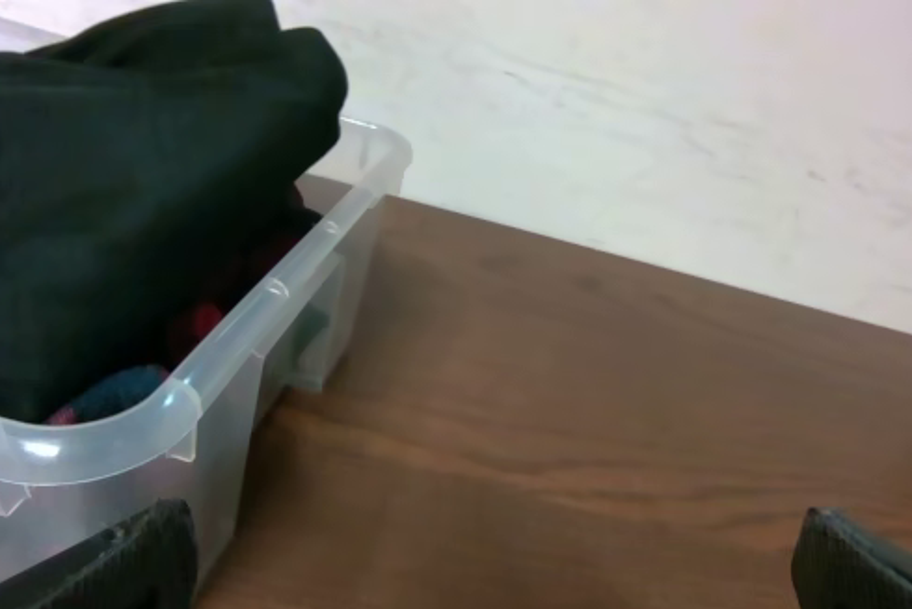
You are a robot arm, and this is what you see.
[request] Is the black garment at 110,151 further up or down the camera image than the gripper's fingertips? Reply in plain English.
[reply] The black garment at 110,151 is further up in the camera image.
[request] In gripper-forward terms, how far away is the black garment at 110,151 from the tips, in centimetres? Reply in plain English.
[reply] Looking down the gripper's axis, the fingertips are behind the black garment at 110,151 by 13.2 cm.
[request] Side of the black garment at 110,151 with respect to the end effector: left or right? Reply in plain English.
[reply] Compared with the jaws, the black garment at 110,151 is off to the left.
